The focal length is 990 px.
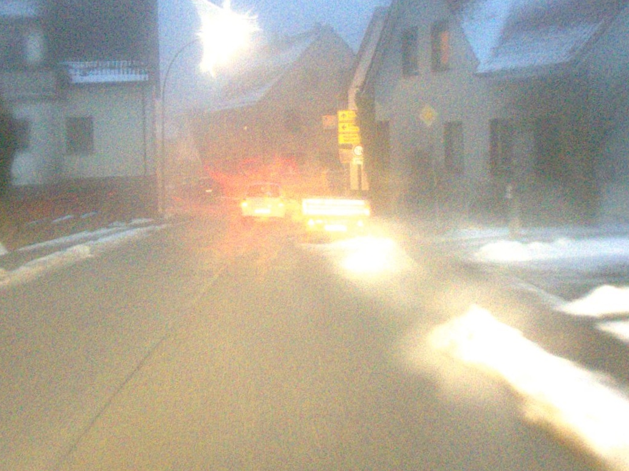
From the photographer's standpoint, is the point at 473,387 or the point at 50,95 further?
the point at 50,95

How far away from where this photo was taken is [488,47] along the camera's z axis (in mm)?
28088

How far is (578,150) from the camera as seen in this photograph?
78.8 feet

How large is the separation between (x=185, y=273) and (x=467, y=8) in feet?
53.5

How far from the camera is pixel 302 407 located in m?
6.83

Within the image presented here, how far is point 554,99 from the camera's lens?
24.0 meters

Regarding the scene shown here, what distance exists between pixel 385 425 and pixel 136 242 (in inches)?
732

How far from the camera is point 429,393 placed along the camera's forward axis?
724 cm

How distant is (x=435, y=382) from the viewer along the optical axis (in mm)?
7573

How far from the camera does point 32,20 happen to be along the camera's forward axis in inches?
1331

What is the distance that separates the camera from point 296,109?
47.7 m

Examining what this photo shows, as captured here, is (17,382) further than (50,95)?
No

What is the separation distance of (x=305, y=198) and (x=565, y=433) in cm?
1858

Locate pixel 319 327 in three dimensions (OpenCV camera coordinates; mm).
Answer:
(54, 920, 10406)

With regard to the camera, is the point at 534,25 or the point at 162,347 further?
the point at 534,25

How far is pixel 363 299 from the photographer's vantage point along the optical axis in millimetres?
12801

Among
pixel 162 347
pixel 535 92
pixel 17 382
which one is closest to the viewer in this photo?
pixel 17 382

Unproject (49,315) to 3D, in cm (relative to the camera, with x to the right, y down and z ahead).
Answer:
(-295, 85, 1089)

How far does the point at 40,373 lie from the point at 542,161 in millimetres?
19203

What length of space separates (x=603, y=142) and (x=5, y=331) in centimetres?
1764

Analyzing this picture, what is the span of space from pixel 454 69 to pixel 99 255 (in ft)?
45.6

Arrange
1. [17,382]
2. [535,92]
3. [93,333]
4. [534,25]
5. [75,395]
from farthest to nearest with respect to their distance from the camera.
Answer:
[534,25] > [535,92] > [93,333] > [17,382] > [75,395]

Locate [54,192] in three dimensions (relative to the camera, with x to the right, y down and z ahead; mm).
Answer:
(-7457, -1179, 27987)
